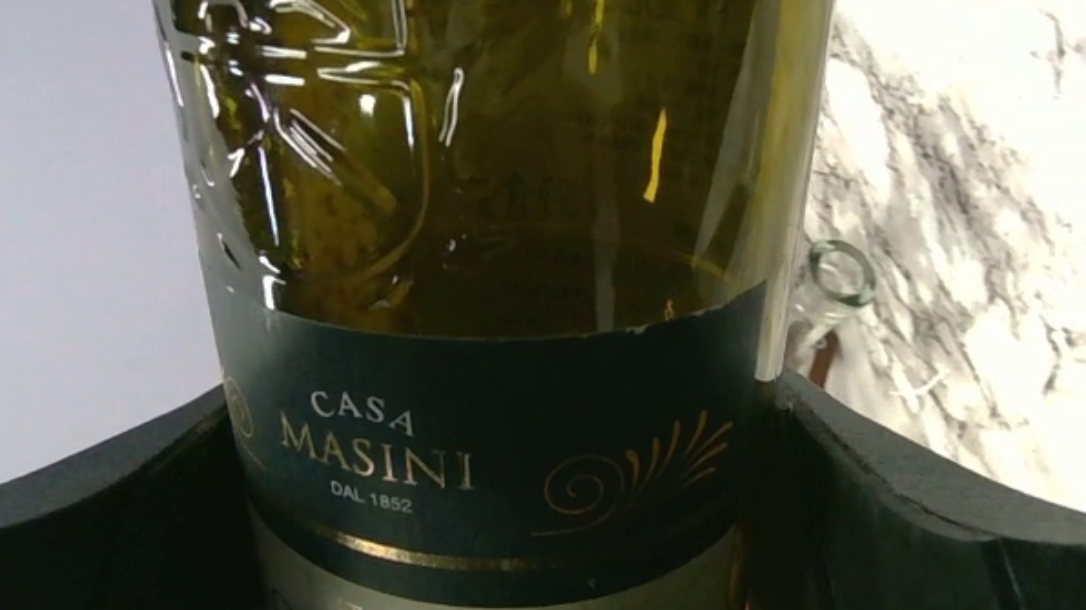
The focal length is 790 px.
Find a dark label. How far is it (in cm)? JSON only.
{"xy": [483, 472], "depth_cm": 7.8}
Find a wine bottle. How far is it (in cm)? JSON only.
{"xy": [494, 8], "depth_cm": 6.9}
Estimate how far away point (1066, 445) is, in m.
0.292
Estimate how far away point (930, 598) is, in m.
0.067
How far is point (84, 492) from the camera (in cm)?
7.9
